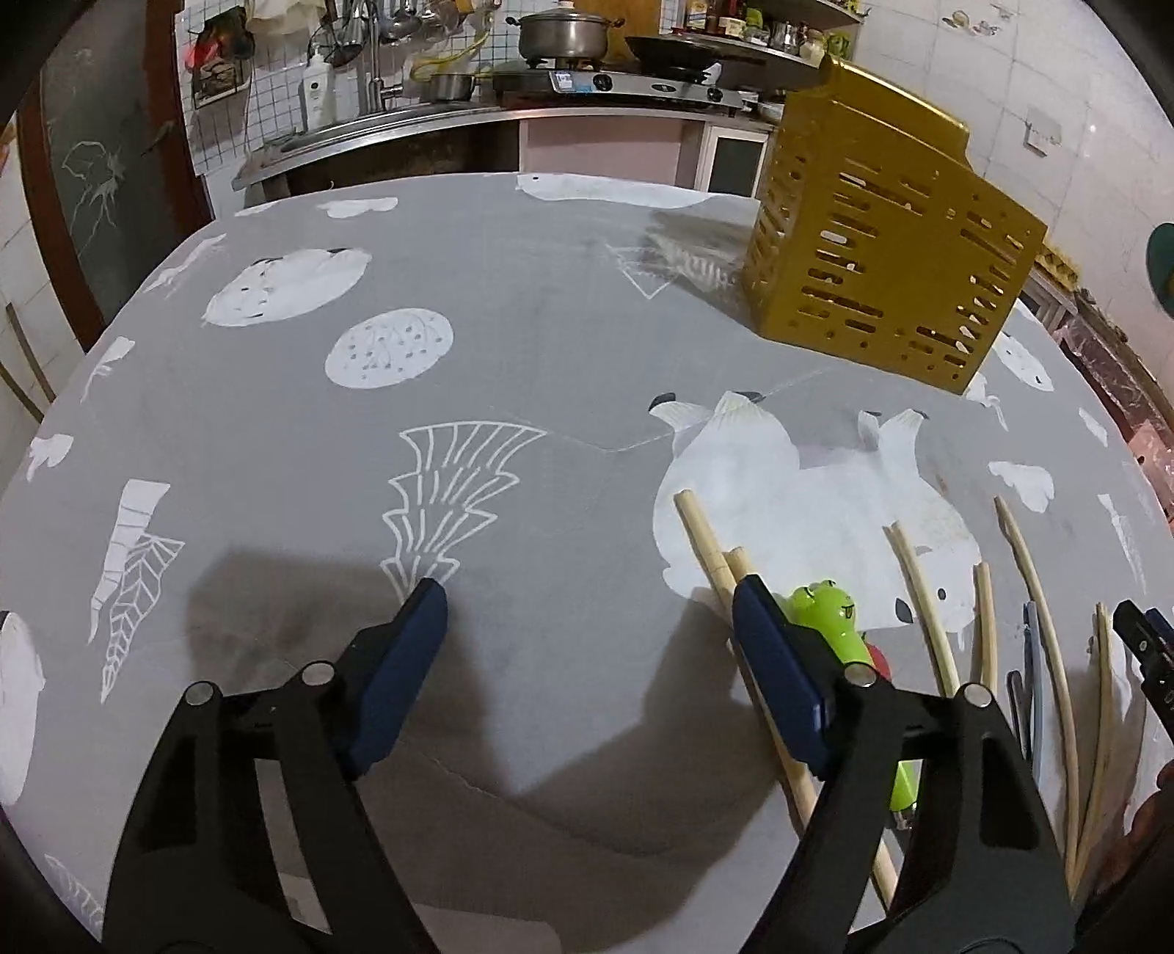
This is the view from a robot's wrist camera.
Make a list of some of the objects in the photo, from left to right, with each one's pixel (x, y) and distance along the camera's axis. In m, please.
- gas stove: [519, 80]; 0.854 m
- green cartoon toy: [823, 607]; 0.115 m
- wooden chopstick: [946, 667]; 0.107 m

